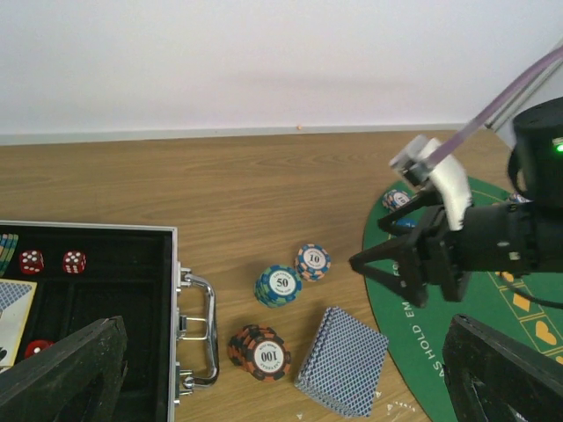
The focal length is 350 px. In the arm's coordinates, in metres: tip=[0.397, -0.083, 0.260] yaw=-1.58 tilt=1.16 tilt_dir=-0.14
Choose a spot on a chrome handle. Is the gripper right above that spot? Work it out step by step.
Chrome handle: pixel (188, 382)
Going straight down, the gripper lands: below the picture
Offset right in the picture ≈ -0.014 m
Offset up in the picture ≈ 0.039 m
Picture right, in the arm's axes = (cos(yaw), sin(yaw)) = (cos(-1.58), sin(-1.58)) = (-0.009, -1.000)
Picture up, in the arm's axes = (-sin(yaw), cos(yaw)) = (1.000, -0.009)
Move = offset right * picture right + offset up * picture up = -0.014 * (-0.009, -1.000) + 0.039 * (1.000, -0.009) = (0.039, 0.014) m
Goal = tip + move = (0.397, -0.083) + (0.039, 0.014) = (0.436, -0.069) m
Length of the move = sqrt(0.039^2 + 0.014^2) = 0.041 m
Lined up (within 0.02 m)? 0.041 >= 0.02, so no
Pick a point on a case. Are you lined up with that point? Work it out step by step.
Case: pixel (134, 279)
Going straight down, the gripper lands: below the picture
Offset right in the picture ≈ -0.079 m
Offset up in the picture ≈ 0.129 m
Picture right, in the arm's axes = (cos(yaw), sin(yaw)) = (cos(-1.58), sin(-1.58)) = (-0.009, -1.000)
Picture up, in the arm's axes = (-sin(yaw), cos(yaw)) = (1.000, -0.009)
Move = offset right * picture right + offset up * picture up = -0.079 * (-0.009, -1.000) + 0.129 * (1.000, -0.009) = (0.130, 0.078) m
Goal = tip + move = (0.397, -0.083) + (0.130, 0.078) = (0.527, -0.005) m
Length of the move = sqrt(0.130^2 + 0.078^2) = 0.152 m
Lined up (within 0.02 m)? 0.152 >= 0.02, so no
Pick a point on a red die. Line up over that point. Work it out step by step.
Red die: pixel (32, 264)
Going straight down, the gripper lands: below the picture
Offset right in the picture ≈ -0.167 m
Offset up in the picture ≈ 0.129 m
Picture right, in the arm's axes = (cos(yaw), sin(yaw)) = (cos(-1.58), sin(-1.58)) = (-0.009, -1.000)
Picture up, in the arm's axes = (-sin(yaw), cos(yaw)) = (1.000, -0.009)
Move = offset right * picture right + offset up * picture up = -0.167 * (-0.009, -1.000) + 0.129 * (1.000, -0.009) = (0.131, 0.166) m
Goal = tip + move = (0.397, -0.083) + (0.131, 0.166) = (0.528, 0.083) m
Length of the move = sqrt(0.131^2 + 0.166^2) = 0.211 m
Lined up before the move (within 0.02 m)? 0.211 >= 0.02, so no
